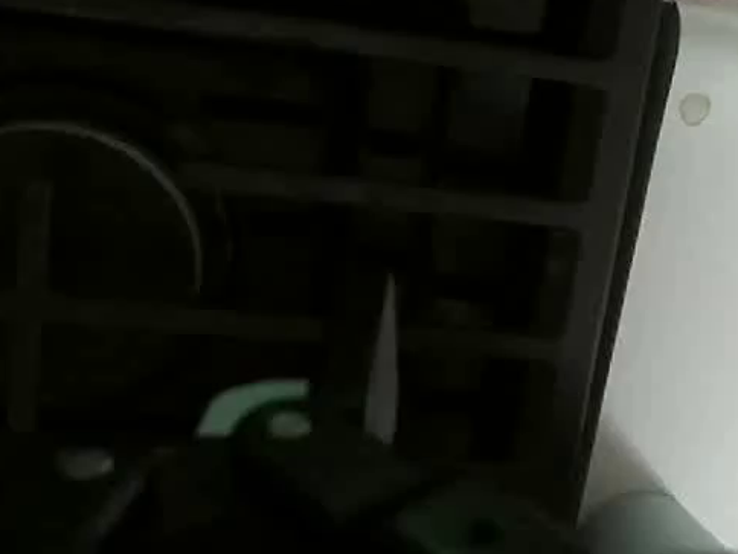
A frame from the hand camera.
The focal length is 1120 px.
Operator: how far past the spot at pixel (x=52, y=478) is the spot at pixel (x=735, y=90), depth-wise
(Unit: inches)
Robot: 11.6
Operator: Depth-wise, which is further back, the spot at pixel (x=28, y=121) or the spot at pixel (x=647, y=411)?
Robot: spot at pixel (x=647, y=411)
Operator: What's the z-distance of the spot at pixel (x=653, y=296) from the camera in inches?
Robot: 17.1
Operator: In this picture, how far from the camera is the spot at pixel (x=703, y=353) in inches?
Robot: 17.4
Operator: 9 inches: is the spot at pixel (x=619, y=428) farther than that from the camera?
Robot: yes
